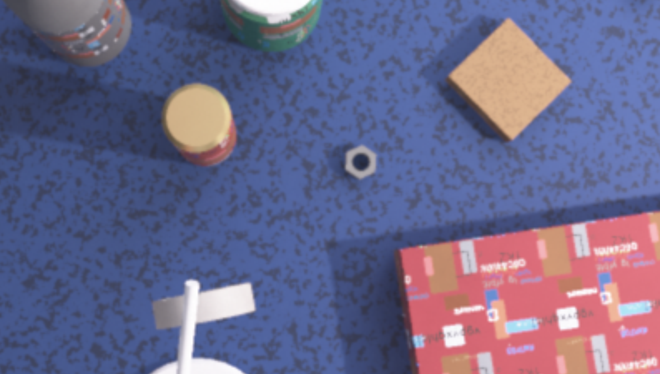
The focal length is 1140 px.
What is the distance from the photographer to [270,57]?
40.00 inches

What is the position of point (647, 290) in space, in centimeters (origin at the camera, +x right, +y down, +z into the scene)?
(26.6, 8.6, 96.5)

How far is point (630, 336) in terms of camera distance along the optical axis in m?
0.96

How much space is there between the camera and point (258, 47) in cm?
99.6

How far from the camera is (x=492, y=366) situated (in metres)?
0.95

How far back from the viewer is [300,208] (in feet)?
3.31

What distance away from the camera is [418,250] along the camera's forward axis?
0.96 meters

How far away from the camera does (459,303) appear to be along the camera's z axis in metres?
0.96

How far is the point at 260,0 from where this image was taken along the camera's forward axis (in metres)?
0.87

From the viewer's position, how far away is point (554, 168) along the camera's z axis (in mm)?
1022
